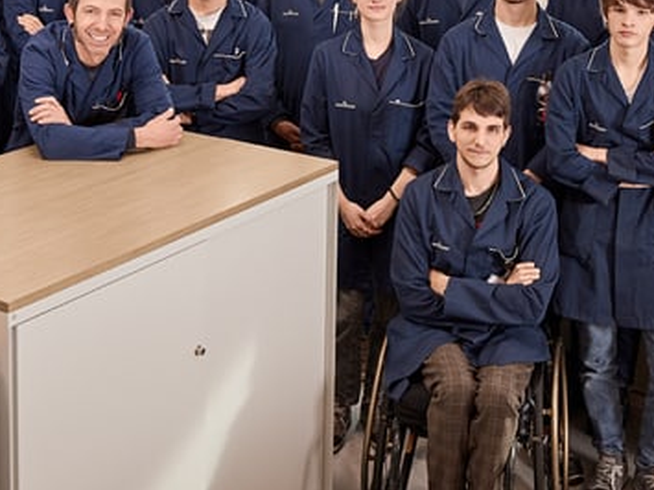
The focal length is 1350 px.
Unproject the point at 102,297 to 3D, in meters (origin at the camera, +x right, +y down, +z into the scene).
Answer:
(-0.41, 0.10, 2.46)

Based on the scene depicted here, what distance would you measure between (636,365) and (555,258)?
3.58 ft

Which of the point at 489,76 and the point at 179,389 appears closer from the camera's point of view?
the point at 179,389

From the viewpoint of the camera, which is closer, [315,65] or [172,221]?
[172,221]

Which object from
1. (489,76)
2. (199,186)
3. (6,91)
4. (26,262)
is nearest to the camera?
(26,262)

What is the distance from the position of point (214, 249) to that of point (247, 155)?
52 cm

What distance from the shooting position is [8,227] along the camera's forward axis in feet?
8.70

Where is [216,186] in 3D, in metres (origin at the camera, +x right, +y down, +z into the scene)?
(-0.25, -0.13, 2.98)

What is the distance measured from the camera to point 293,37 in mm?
4464

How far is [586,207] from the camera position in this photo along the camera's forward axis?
3492 mm

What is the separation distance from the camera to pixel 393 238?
12.2 feet

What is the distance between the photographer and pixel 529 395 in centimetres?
324

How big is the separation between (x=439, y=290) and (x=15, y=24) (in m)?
2.01

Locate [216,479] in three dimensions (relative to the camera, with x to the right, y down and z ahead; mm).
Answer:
(-238, 505, 2902)

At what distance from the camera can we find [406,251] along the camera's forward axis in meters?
3.29

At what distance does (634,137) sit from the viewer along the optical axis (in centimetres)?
346

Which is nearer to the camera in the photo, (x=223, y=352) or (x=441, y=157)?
(x=223, y=352)

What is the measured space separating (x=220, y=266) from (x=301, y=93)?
1751 mm

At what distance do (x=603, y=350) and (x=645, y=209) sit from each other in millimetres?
409

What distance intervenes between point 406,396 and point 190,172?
741mm

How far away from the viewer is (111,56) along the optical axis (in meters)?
3.35

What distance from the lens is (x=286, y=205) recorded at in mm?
3052

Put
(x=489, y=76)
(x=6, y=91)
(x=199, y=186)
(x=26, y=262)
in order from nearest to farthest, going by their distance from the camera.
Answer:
1. (x=26, y=262)
2. (x=199, y=186)
3. (x=489, y=76)
4. (x=6, y=91)
